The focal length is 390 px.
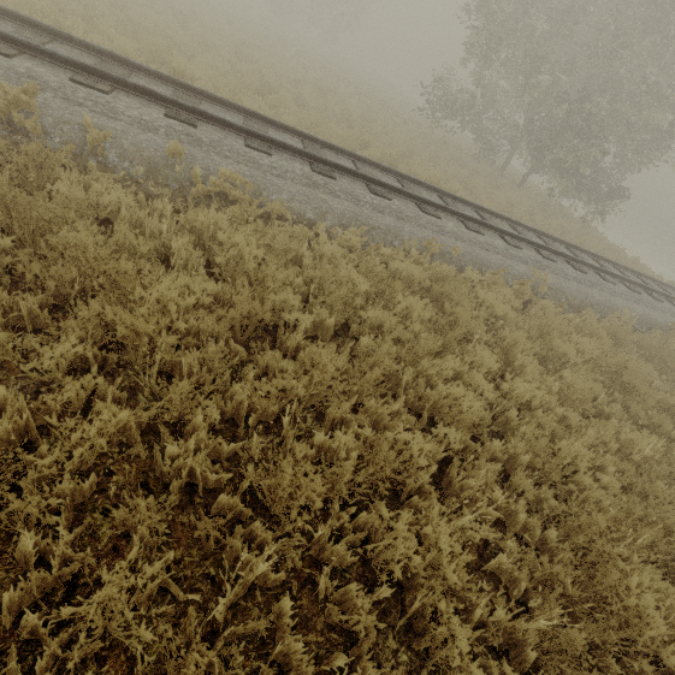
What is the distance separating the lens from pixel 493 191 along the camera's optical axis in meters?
17.7

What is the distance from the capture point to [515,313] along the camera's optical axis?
26.6ft

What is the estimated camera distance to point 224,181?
21.5 feet

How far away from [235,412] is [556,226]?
59.0 ft

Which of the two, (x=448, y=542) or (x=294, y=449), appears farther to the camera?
(x=294, y=449)

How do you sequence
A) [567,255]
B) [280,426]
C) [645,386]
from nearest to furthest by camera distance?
[280,426], [645,386], [567,255]

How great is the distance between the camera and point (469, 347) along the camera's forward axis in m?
5.77

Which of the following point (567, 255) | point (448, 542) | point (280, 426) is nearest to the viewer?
point (448, 542)

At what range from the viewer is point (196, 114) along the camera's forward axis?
7.53 m

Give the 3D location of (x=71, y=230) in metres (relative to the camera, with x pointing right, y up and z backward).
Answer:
(-2.66, 1.07, -4.04)

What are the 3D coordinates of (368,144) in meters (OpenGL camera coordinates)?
(1.17, 6.92, -14.10)

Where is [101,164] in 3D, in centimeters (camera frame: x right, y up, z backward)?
(-336, 247, -579)

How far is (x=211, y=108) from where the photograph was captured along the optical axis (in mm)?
8600

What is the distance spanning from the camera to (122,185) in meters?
5.81

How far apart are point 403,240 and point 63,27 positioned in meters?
8.93

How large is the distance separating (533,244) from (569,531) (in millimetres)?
9069

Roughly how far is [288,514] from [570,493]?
3.73 m

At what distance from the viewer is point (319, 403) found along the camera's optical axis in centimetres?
405

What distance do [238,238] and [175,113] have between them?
13.0 feet

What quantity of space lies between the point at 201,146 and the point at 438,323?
5165 mm

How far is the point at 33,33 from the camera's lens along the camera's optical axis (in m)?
7.45

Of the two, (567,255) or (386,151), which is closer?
(567,255)

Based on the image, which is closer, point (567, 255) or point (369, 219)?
point (369, 219)
